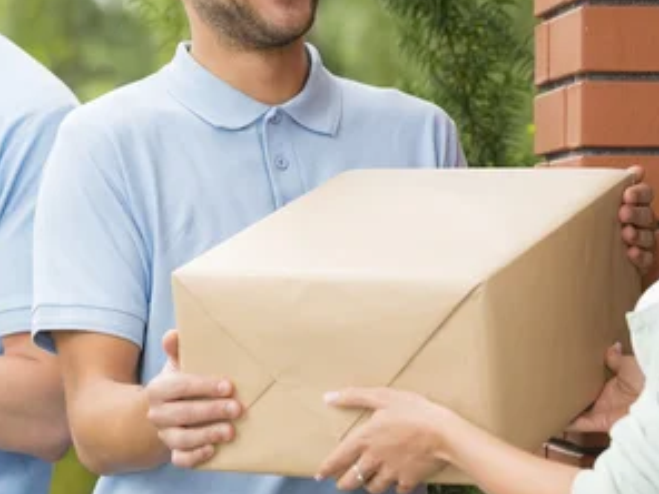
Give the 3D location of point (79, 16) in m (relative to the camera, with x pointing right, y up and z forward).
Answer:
(-1.81, 1.67, 28.49)

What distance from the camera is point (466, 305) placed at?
12.4 feet

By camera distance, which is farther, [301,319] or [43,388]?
[43,388]

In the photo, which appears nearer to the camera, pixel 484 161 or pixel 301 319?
pixel 301 319

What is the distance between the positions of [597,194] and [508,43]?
2240 millimetres

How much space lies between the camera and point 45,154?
5235 mm

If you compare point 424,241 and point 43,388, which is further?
point 43,388

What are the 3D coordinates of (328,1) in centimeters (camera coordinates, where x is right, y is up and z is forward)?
(-1, 148, 2373)

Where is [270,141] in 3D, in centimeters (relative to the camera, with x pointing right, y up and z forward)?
(-7, 13, 483)

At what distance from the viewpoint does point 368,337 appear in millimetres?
3836

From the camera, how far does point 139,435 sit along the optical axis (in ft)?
14.5

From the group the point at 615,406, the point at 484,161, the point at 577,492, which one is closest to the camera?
the point at 577,492

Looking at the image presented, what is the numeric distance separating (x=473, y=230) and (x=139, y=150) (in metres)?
0.80

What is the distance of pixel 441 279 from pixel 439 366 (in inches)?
3.5

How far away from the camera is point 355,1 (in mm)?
20833

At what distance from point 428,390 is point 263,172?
0.99 m

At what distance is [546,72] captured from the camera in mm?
5350

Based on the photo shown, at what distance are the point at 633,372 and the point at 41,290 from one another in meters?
0.73

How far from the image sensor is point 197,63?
4.93 m

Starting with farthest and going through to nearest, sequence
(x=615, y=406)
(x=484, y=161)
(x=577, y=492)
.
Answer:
1. (x=484, y=161)
2. (x=615, y=406)
3. (x=577, y=492)

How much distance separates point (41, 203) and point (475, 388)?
1.07 meters

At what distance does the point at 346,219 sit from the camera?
415 centimetres

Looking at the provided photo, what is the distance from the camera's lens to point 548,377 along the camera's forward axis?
4.09 m
